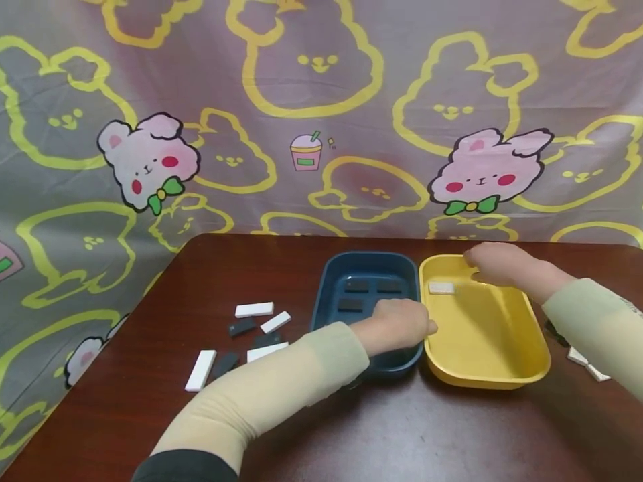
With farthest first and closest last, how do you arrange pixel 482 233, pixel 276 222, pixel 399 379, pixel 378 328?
pixel 276 222 → pixel 482 233 → pixel 399 379 → pixel 378 328

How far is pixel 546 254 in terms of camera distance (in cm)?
66.6

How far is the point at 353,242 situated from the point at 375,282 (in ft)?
0.56

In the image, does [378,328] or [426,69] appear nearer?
[378,328]

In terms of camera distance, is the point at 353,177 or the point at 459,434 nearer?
the point at 459,434

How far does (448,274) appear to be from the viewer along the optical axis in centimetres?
56.6

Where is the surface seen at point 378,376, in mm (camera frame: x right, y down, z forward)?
(86, 224, 465)

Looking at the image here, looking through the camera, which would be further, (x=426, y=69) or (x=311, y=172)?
(x=311, y=172)

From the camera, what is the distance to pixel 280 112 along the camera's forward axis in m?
0.51

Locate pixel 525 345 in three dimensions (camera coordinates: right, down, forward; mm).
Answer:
(312, 177, 456)

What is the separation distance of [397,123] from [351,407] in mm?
464

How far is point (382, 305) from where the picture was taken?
1.417ft

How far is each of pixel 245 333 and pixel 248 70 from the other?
0.46 metres

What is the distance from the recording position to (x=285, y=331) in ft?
1.77

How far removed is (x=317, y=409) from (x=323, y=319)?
0.15 meters

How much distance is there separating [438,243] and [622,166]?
35.5 cm

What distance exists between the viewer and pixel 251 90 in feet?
1.57

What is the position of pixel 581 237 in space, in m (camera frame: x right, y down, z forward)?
(0.536, -0.007, 0.603)

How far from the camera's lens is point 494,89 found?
424 mm

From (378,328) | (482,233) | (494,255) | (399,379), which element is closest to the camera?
(378,328)

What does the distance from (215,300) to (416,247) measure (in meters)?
0.45

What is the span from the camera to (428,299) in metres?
0.56

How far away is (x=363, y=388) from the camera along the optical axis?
450 mm
